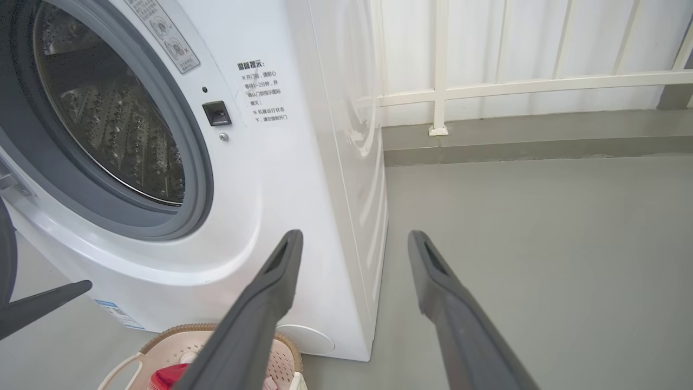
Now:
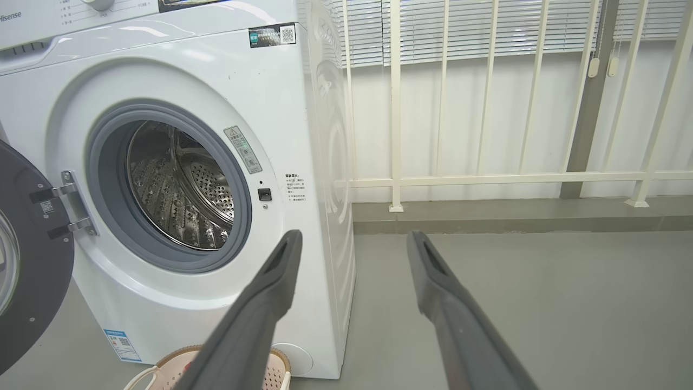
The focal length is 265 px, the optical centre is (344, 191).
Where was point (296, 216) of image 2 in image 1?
[278, 151]
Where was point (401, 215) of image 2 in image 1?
[446, 139]
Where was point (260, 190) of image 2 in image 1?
[207, 107]
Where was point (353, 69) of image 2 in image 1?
out of view
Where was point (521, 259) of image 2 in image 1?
[611, 192]
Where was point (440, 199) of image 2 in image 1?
[494, 116]
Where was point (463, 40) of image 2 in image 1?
out of view
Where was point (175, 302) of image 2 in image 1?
[151, 274]
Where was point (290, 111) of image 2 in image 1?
out of view
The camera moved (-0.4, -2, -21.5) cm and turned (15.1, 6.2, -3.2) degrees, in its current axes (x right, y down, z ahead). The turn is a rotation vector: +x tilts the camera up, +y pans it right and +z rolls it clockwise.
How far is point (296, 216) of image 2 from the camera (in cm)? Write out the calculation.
Match in image 1: (278, 151)
Lens distortion: small
Corrected for the turn = (278, 151) rotated by (-15.1, -6.2, 3.2) degrees = (247, 217)
Disparity in x = 247 - 296 = -49 px
Pixels from centre = 247 - 344 = -97 px
Depth = (focal length * move right - pixels from centre * move ahead) / disparity = (265 * (-0.4) - (-97) * (-21.5)) / (-49) = (-106 - 2085.5) / (-49) = -2191.5 / (-49) = 44.7 cm
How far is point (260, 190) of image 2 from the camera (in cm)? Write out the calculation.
Match in image 1: (207, 107)
Lens distortion: small
Corrected for the turn = (207, 107) rotated by (-15.1, -6.2, 3.2) degrees = (180, 168)
Disparity in x = 180 - 260 = -80 px
Pixels from centre = 180 - 344 = -164 px
Depth = (focal length * move right - pixels from centre * move ahead) / disparity = (265 * (-0.4) - (-164) * (-21.5)) / (-80) = (-106 - 3526) / (-80) = -3632 / (-80) = 45.4 cm
